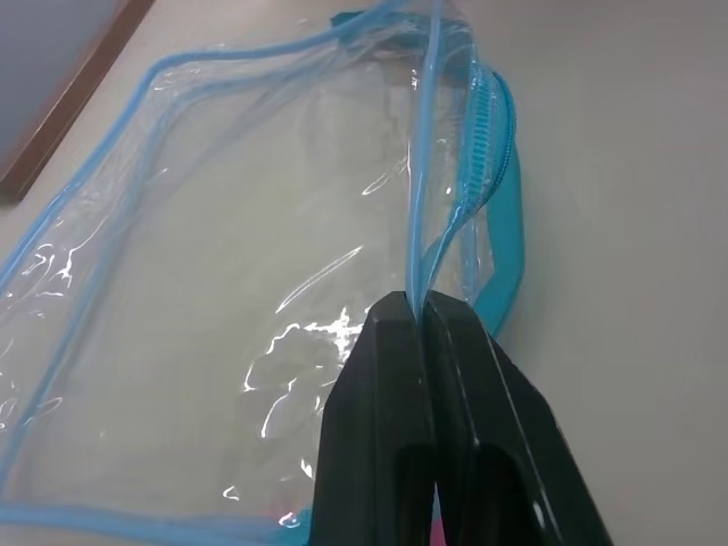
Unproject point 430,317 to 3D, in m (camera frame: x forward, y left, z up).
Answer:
(0.078, -0.012, -0.008)

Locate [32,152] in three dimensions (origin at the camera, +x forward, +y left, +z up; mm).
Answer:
(365, 273, 100)

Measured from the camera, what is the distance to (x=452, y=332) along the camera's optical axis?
0.071 m

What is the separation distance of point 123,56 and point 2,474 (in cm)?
39.0

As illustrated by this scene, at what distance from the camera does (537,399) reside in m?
0.063

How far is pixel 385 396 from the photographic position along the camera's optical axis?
6.2 cm

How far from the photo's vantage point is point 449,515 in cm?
6.2

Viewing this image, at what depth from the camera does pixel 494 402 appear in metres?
0.061

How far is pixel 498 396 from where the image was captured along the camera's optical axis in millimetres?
62

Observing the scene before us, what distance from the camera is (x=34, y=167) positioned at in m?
0.354

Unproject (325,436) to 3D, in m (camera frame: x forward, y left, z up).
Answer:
(0.061, 0.005, -0.022)

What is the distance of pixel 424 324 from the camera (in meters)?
0.080

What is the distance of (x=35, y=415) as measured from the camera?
19.0 centimetres

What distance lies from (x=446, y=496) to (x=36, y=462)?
0.626ft
